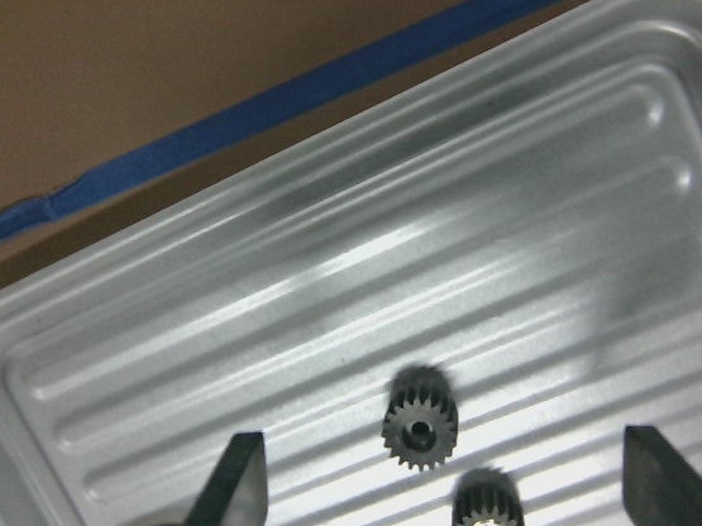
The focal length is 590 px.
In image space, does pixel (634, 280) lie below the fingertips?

no

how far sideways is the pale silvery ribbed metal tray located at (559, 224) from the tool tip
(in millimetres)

33 millimetres right

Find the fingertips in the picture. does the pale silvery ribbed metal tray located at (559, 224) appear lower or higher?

higher

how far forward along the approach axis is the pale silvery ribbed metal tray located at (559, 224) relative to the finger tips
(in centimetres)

0.9 centimetres

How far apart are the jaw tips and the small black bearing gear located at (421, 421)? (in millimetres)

9 millimetres

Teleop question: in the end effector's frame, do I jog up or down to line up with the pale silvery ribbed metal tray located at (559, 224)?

up

